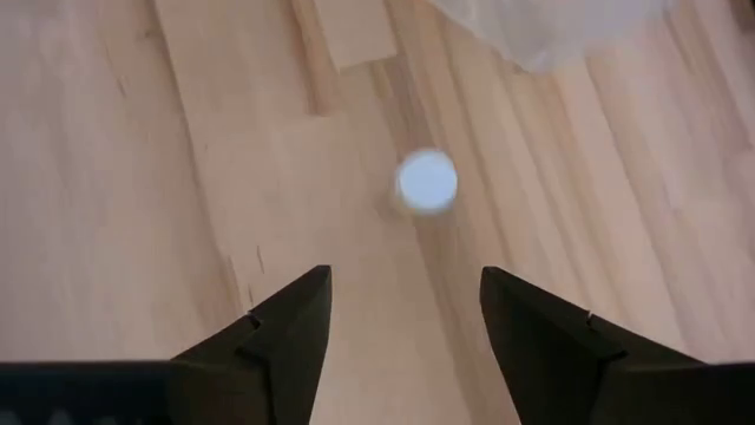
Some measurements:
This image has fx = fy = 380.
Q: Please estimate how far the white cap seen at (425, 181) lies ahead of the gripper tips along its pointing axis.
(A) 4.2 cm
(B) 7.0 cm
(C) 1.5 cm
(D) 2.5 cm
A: (B)
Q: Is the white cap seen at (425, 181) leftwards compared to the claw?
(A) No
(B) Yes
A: (A)
